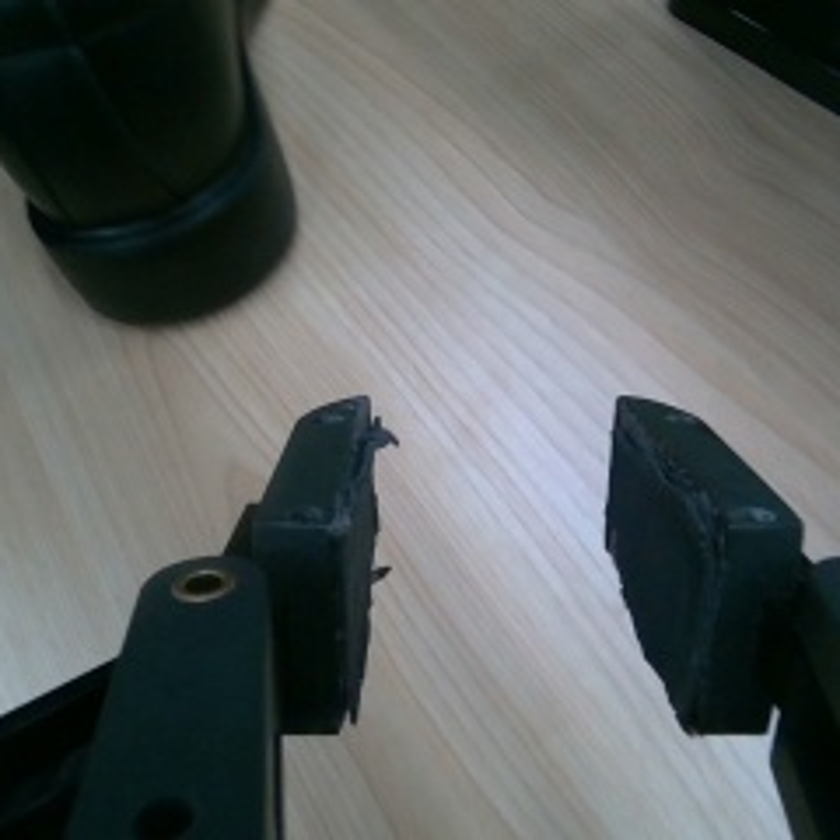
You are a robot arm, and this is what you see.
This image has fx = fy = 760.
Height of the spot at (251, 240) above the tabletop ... 0.017 m.
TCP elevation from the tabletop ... 0.083 m.
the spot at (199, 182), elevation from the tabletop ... 0.039 m.
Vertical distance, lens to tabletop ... 0.186 m.
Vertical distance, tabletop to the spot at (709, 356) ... 0.000 m.
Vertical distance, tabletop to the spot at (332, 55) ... 0.000 m.
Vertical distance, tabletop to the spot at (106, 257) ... 0.032 m.
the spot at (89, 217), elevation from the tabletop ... 0.042 m.
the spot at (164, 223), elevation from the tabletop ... 0.035 m.
